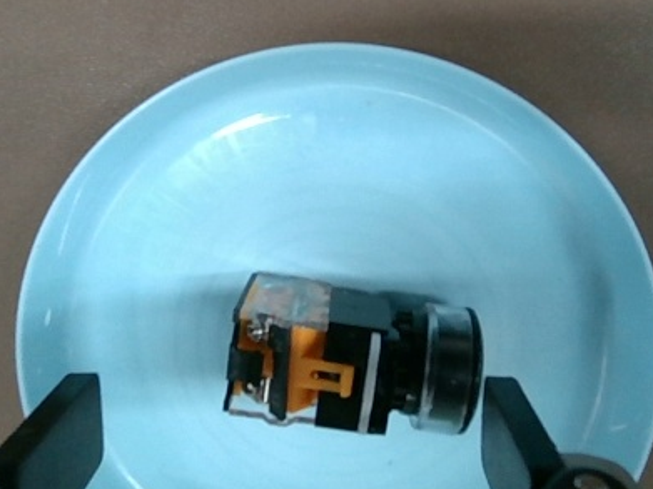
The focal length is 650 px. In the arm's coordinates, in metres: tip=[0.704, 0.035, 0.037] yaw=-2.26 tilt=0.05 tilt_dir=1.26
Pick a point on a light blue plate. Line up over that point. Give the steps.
Light blue plate: at (366, 167)
Where the gripper would land: (293, 404)
Offset right in the picture ≈ 0.020 m
Offset up in the picture ≈ 0.059 m
Picture right, in the arm's axes = (cos(yaw), sin(yaw)) = (cos(-2.26), sin(-2.26)) = (-0.636, -0.772)
Picture up, in the arm's axes = (-sin(yaw), cos(yaw)) = (0.772, -0.636)
Move = offset right × picture right + offset up × picture up = 0.020 × (-0.636, -0.772) + 0.059 × (0.772, -0.636) = (0.033, -0.053) m
Target = tip + move = (0.704, 0.035) + (0.033, -0.053) = (0.737, -0.018) m
Distance to move = √(0.033² + (-0.053)²) = 0.062 m
Lined up to begin with (within 0.02 m)? 0.062 ≥ 0.02, so no
